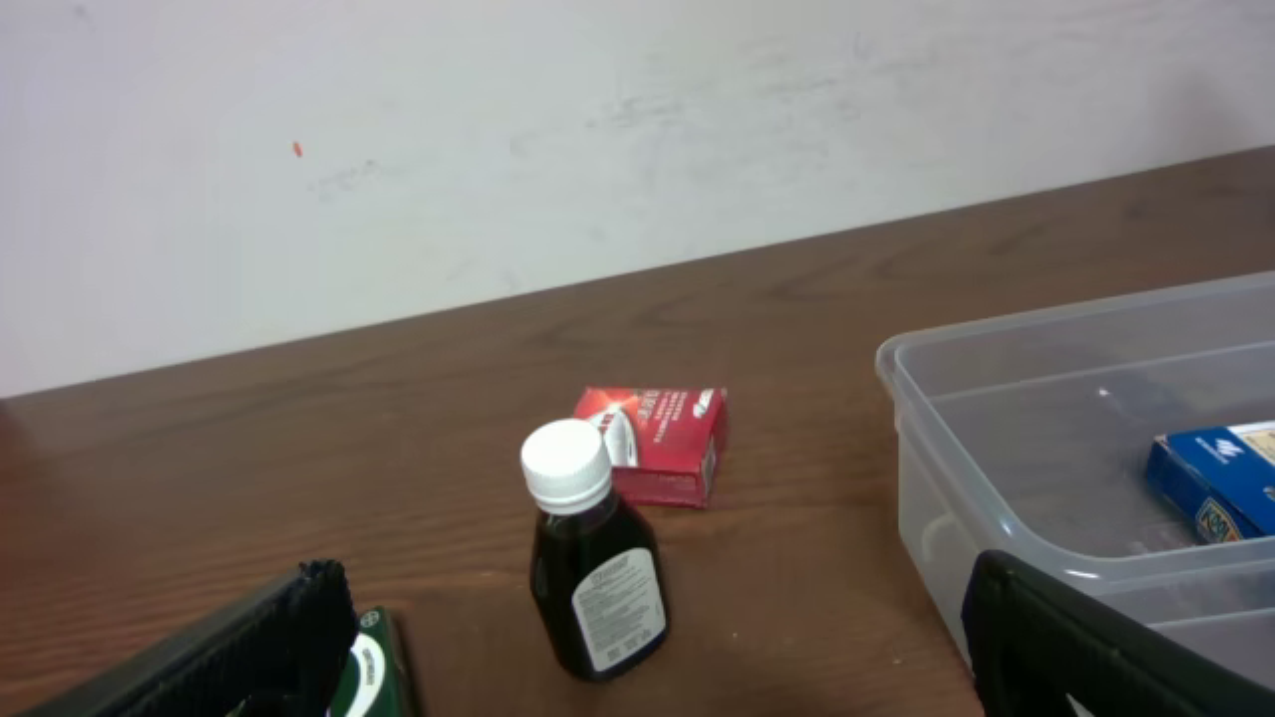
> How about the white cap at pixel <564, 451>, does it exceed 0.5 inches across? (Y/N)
Y
